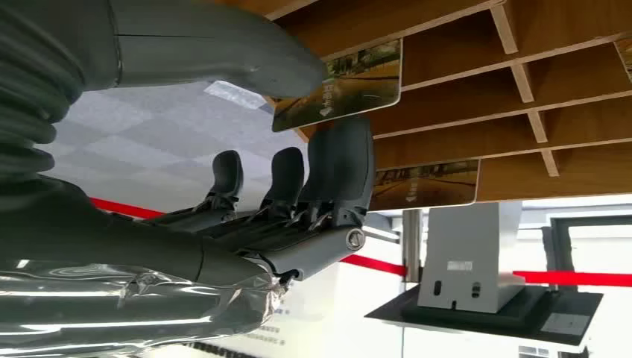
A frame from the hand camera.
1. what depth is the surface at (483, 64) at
0.111 metres
